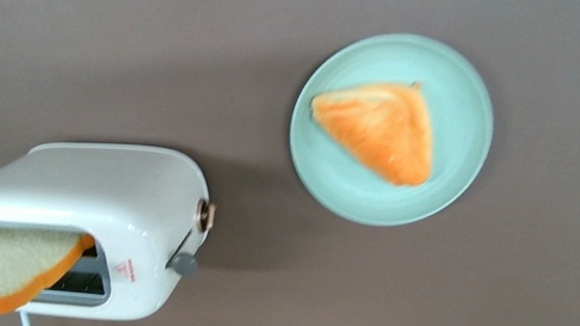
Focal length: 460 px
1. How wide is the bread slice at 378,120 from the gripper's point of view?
Approximately 102 millimeters.
